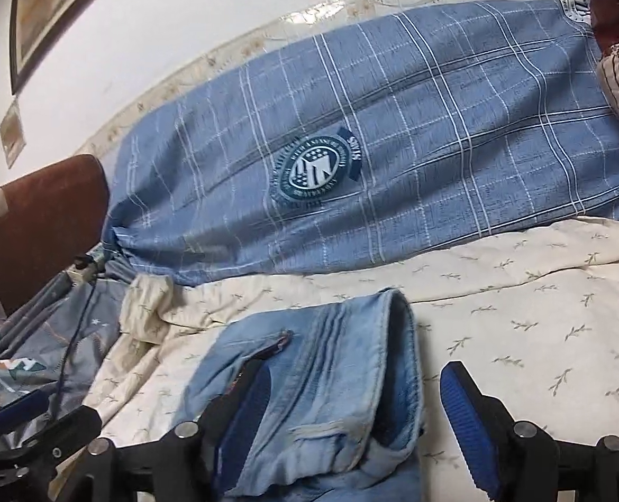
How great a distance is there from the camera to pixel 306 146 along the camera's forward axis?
52.8 cm

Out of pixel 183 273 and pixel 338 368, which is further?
pixel 183 273

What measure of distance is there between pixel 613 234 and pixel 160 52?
3.857 feet

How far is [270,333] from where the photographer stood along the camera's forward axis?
11.45 inches

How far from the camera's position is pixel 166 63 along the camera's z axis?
82.0 centimetres

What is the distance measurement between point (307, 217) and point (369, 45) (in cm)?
32.5

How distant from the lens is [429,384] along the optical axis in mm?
238

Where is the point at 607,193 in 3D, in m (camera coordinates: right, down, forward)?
(0.438, -0.101, 0.328)

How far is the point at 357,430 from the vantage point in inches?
5.91

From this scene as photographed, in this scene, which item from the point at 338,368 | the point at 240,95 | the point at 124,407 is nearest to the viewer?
the point at 338,368

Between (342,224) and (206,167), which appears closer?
(342,224)

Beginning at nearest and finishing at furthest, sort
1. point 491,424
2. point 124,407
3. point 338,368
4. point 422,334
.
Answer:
point 491,424
point 338,368
point 422,334
point 124,407

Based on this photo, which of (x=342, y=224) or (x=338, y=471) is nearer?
(x=338, y=471)

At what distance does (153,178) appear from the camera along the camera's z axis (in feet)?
2.009

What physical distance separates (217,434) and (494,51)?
0.593 m

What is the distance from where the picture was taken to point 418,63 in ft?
1.438

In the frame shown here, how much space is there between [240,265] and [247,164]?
0.179 metres

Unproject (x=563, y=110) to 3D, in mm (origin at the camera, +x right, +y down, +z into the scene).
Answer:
(388, -237, 362)

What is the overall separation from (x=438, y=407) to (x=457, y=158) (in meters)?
0.344

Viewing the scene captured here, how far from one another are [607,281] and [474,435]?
31.0cm

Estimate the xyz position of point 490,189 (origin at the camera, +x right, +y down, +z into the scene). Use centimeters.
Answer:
(25.4, -9.3, 40.6)

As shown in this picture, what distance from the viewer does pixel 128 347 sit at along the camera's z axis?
465 mm

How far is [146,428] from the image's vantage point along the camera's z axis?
30.2 cm
